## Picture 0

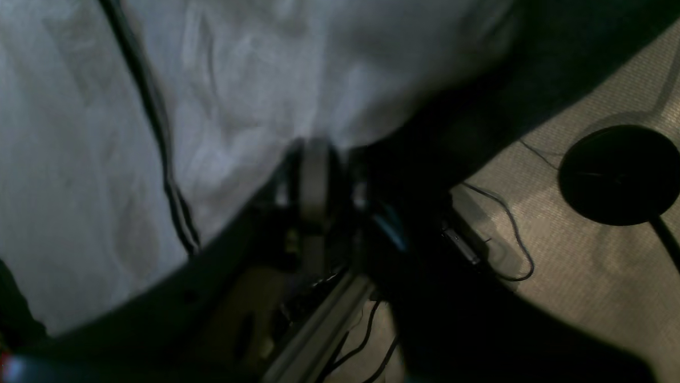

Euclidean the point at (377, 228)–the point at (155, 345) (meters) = 0.052
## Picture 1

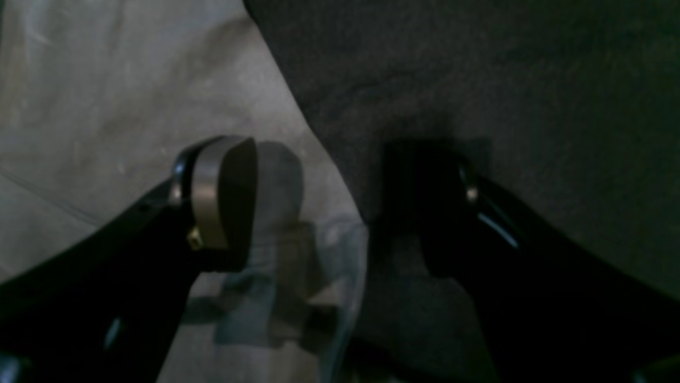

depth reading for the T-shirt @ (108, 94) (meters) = 0.130
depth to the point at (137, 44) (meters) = 0.126
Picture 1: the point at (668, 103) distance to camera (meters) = 0.120
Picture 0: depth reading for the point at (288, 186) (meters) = 0.089
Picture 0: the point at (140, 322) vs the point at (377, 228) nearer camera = point at (140, 322)
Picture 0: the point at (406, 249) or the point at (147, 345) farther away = point at (406, 249)
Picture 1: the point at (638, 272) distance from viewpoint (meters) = 0.132
